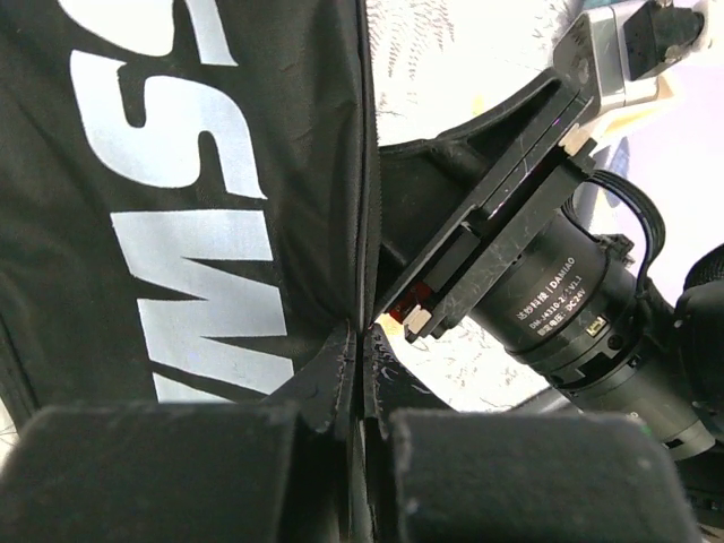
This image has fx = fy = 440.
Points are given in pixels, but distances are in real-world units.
[INFO] straight-line distance point x=615, y=68 to point x=43, y=226: 220 mm
[INFO] point x=648, y=42 to point x=339, y=414 straight line: 168 mm
[INFO] nearer item, point x=43, y=226 vs point x=339, y=414: point x=339, y=414
[INFO] est. distance point x=96, y=279 to point x=526, y=201: 164 mm
[INFO] closest to lens, point x=526, y=201 or point x=96, y=279: point x=526, y=201
[INFO] point x=615, y=68 depth: 160 mm
[INFO] range to point x=648, y=42: 153 mm
[INFO] range to point x=582, y=309: 162 mm
